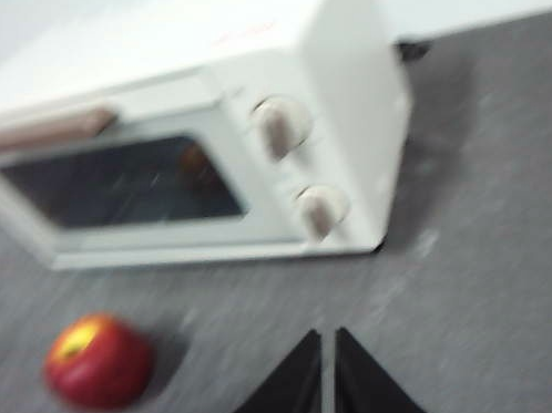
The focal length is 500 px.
Could you tell me whether the apple would fit into a gap 3.1 centimetres wide? Answer yes or no. No.
Measure the oven at pixel (x=201, y=172) to the apple at pixel (x=99, y=362), straight line. A rough figure will do. Around 15 centimetres.
What is the depth value of the oven? A rough figure will do. Around 38 centimetres.
Camera distance of the apple? A rough figure will do. Around 36 centimetres.
